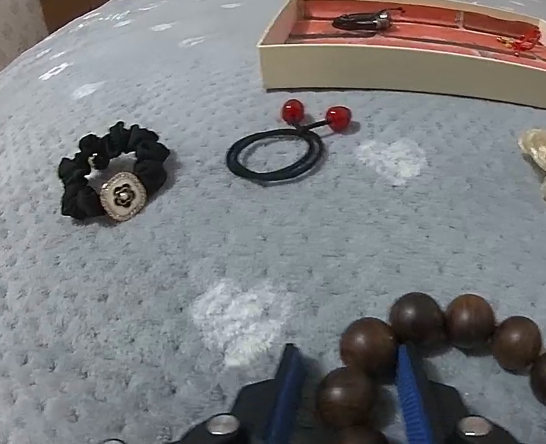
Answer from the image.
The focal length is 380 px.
The spot at column 296, row 151 is how far from the camera?
(a) 0.11 metres
(b) 0.03 metres
(c) 0.06 metres
(d) 0.21 metres
Answer: d
The spot at column 385, row 108 and the spot at column 397, row 207: which is further from the camera?
(a) the spot at column 397, row 207
(b) the spot at column 385, row 108
Answer: b
what is distance between the spot at column 397, row 207 and the spot at column 529, row 215
(a) 0.14 metres
(b) 0.28 metres
(c) 0.07 metres
Answer: c
Does the spot at column 46, row 178 fall at a range of less than 0.1 metres from the camera?
(a) Yes
(b) No
Answer: b
Pick the nearer of the spot at column 73, row 439 and the spot at column 529, row 215.
(a) the spot at column 73, row 439
(b) the spot at column 529, row 215
Answer: a
distance camera the spot at column 303, row 262
(a) 0.10 metres
(b) 0.15 metres
(c) 0.40 metres
(d) 0.25 metres
Answer: b
